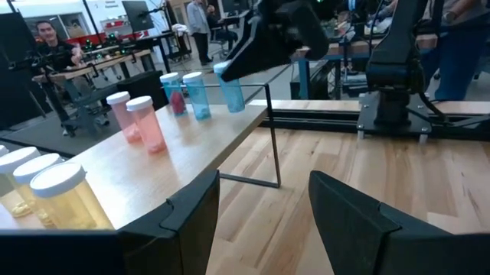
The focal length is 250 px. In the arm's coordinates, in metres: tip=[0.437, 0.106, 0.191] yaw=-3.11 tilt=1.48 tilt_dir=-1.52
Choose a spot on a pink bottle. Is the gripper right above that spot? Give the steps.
Pink bottle: at (140, 105)
Where the gripper would land: below the image
Gap right in the image ≈ -0.122 m
Gap up in the image ≈ 0.158 m
Image right, in the arm's axes = (cos(yaw), sin(yaw)) = (cos(-3.11), sin(-3.11)) = (-1.000, -0.032)
Image up, in the arm's axes = (-sin(yaw), cos(yaw)) = (0.032, -1.000)
Move = gap right × image right + gap up × image up = -0.122 × (-1.000, -0.032) + 0.158 × (0.032, -1.000) = (0.127, -0.154) m
Goal = tip + move = (0.437, 0.106) + (0.127, -0.154) = (0.564, -0.048) m
Length of the move = √(0.127² + (-0.154)²) = 0.200 m
Lined up (within 0.02 m)? 0.200 ≥ 0.02, so no
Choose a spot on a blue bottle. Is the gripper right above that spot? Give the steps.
Blue bottle: at (193, 79)
Where the gripper would land: below the image
Gap right in the image ≈ -0.080 m
Gap up in the image ≈ 0.240 m
Image right, in the arm's axes = (cos(yaw), sin(yaw)) = (cos(-3.11), sin(-3.11)) = (-1.000, -0.032)
Image up, in the arm's axes = (-sin(yaw), cos(yaw)) = (0.032, -1.000)
Move = gap right × image right + gap up × image up = -0.080 × (-1.000, -0.032) + 0.240 × (0.032, -1.000) = (0.088, -0.237) m
Goal = tip + move = (0.437, 0.106) + (0.088, -0.237) = (0.525, -0.131) m
Length of the move = √(0.088² + (-0.237)²) = 0.253 m
Lined up (within 0.02 m)? 0.253 ≥ 0.02, so no
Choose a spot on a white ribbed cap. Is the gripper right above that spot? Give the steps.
White ribbed cap: at (29, 169)
Where the gripper would land: below the image
Gap right in the image ≈ -0.151 m
Gap up in the image ≈ 0.043 m
Image right, in the arm's axes = (cos(yaw), sin(yaw)) = (cos(-3.11), sin(-3.11)) = (-1.000, -0.032)
Image up, in the arm's axes = (-sin(yaw), cos(yaw)) = (0.032, -1.000)
Move = gap right × image right + gap up × image up = -0.151 × (-1.000, -0.032) + 0.043 × (0.032, -1.000) = (0.152, -0.038) m
Goal = tip + move = (0.437, 0.106) + (0.152, -0.038) = (0.589, 0.068) m
Length of the move = √(0.152² + (-0.038)²) = 0.157 m
Lined up (within 0.02 m)? 0.157 ≥ 0.02, so no
